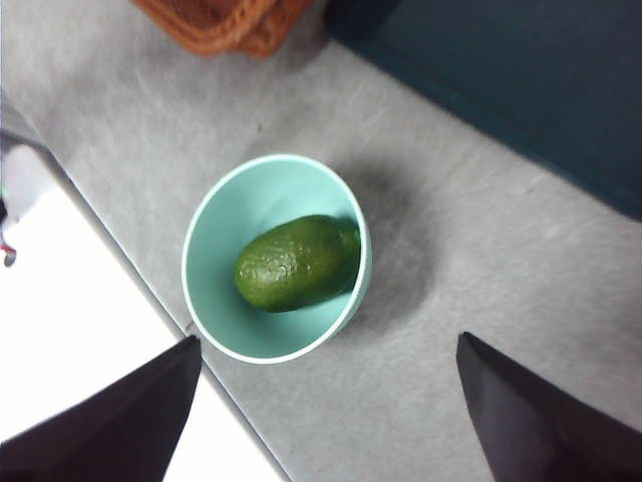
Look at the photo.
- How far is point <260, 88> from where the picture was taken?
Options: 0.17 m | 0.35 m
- 0.35 m
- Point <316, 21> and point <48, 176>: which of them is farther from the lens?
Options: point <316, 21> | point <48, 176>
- point <48, 176>
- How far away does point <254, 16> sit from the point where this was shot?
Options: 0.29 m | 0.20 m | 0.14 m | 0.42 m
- 0.29 m
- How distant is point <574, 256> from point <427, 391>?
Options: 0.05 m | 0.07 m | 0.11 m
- 0.11 m
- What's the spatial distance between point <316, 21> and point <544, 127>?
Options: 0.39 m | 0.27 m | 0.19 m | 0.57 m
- 0.19 m
